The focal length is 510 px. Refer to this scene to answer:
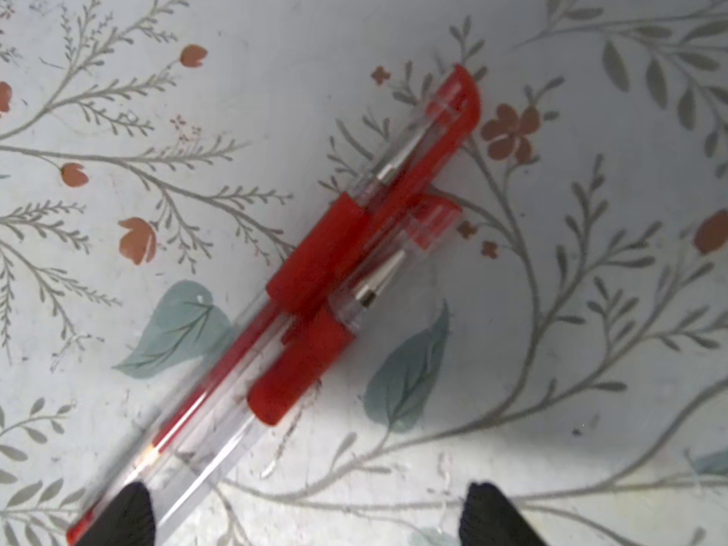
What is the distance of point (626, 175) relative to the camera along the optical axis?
4.69 inches

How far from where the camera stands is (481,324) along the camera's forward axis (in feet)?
0.41

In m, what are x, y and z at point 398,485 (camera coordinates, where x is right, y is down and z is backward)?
(0.007, 0.048, -0.132)

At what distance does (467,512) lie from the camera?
4.12 inches

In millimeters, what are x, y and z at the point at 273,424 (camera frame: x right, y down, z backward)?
(-22, 33, -124)

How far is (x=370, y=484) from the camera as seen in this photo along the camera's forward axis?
13.3 centimetres

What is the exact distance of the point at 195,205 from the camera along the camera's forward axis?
12.7 cm

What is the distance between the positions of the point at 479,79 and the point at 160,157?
8.1 centimetres

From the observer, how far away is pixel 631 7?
0.12 metres

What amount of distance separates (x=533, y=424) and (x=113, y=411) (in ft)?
0.35

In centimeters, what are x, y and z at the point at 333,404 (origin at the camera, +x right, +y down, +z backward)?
(-0.9, 3.0, -13.1)

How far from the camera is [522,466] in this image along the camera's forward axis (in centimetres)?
12.9

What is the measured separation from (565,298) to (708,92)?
52 mm

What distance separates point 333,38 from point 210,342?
3.08 inches

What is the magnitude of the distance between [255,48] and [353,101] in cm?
2.8

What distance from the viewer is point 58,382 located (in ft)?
0.45

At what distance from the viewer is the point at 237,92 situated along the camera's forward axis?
0.403ft

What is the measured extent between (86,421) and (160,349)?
1.16 inches
